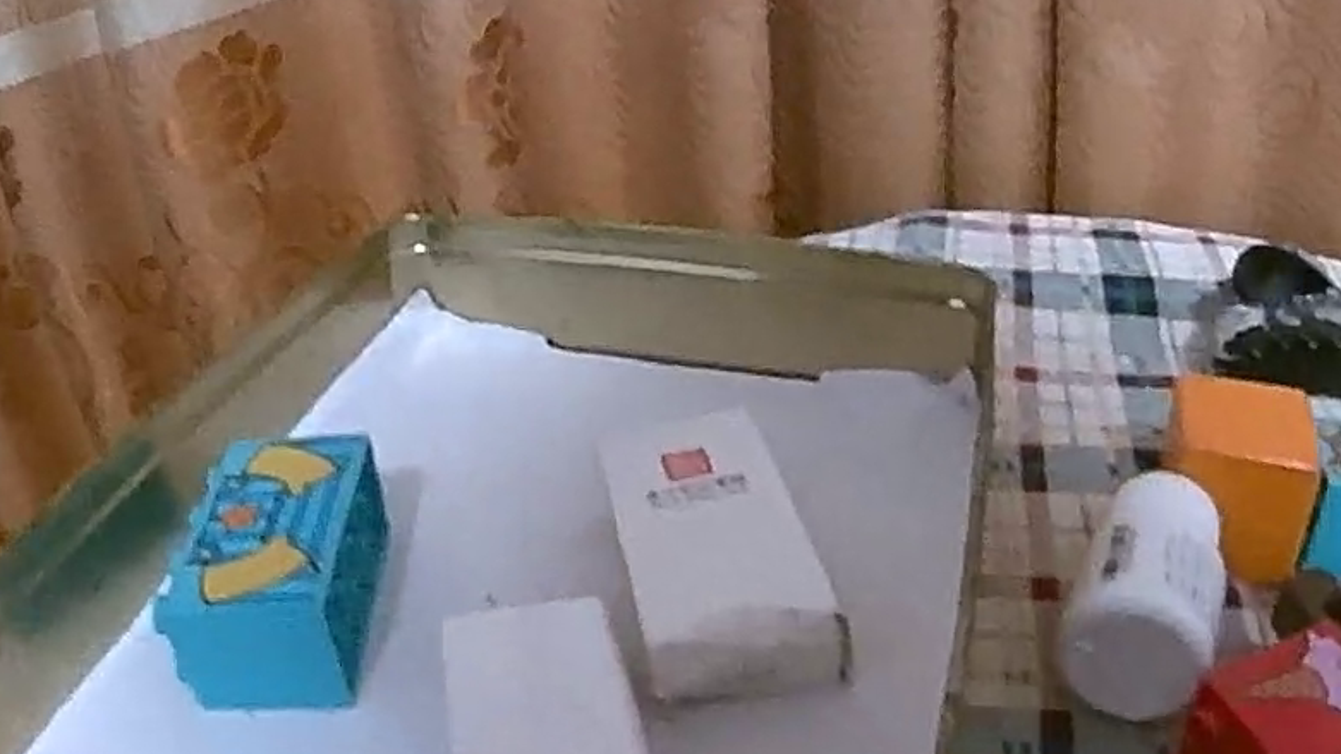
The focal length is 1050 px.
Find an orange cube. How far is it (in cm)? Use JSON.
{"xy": [1243, 468], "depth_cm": 22.9}
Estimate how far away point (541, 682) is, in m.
0.197
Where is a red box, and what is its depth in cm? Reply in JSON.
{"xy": [1295, 742], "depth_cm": 16.9}
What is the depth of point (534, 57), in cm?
49.8
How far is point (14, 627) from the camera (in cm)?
19.6
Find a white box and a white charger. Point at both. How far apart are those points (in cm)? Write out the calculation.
White box: at (720, 553), depth ~ 22.2 cm
White charger: at (548, 734), depth ~ 18.7 cm
Gap in the image plane ~ 4.5 cm
Depth gap = 22.2 - 18.7 = 3.5 cm
Straight-line distance = sqrt(gap in the image plane**2 + depth gap**2) = sqrt(4.5**2 + 3.5**2) = 5.7 cm
